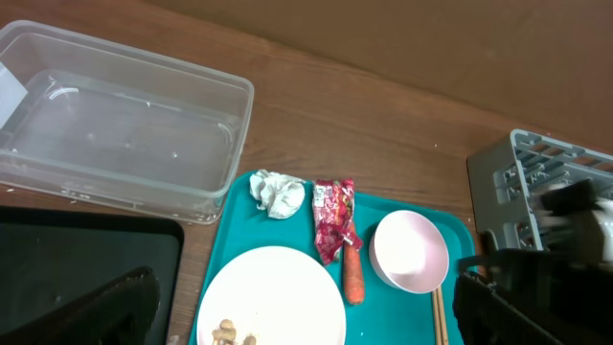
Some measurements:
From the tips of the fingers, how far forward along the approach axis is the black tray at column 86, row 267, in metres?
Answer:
Roughly 0.218 m.
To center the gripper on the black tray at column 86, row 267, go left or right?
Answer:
My answer: left.
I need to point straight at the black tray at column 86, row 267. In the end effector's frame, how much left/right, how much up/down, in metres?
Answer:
It's 0.272 m left and 0.200 m down in the gripper's frame.
